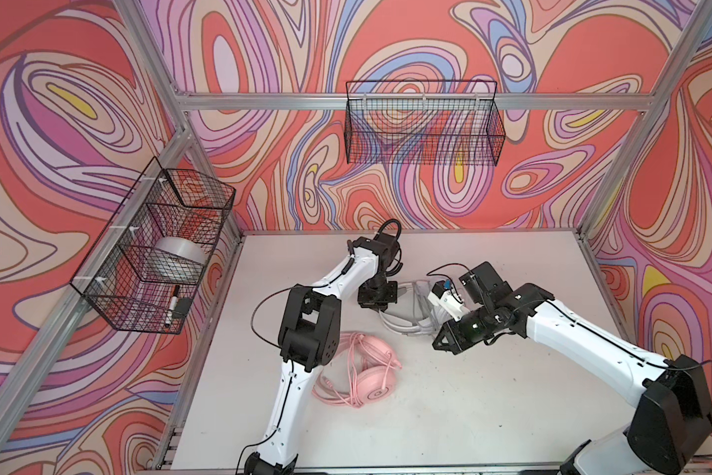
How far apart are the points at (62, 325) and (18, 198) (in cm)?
19.9
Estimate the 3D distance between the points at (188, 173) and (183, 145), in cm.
13.4
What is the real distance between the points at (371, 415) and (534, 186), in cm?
84.9
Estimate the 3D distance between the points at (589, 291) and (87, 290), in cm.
121.2
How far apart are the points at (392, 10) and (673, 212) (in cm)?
81.1
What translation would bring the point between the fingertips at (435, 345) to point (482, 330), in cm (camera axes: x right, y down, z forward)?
7.8, -5.2, -11.1
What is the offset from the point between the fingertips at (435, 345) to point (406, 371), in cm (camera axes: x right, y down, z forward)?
-6.0, 9.3, 11.8
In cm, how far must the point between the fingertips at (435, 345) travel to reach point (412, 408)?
17.5
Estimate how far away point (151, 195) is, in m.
0.78
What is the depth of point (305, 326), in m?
0.64
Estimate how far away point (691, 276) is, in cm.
82.7
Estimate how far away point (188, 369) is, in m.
0.97
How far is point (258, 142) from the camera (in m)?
1.03
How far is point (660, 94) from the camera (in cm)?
91.1
